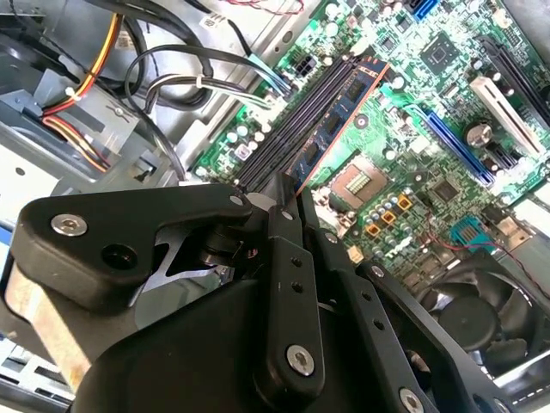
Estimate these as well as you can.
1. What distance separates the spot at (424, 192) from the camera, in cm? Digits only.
30.5
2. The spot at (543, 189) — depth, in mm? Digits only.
301
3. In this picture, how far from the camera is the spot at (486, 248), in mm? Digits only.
293
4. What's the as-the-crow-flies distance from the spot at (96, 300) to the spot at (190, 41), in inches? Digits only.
7.9
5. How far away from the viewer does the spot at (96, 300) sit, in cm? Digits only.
6.4
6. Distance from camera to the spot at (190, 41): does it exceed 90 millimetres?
Yep.
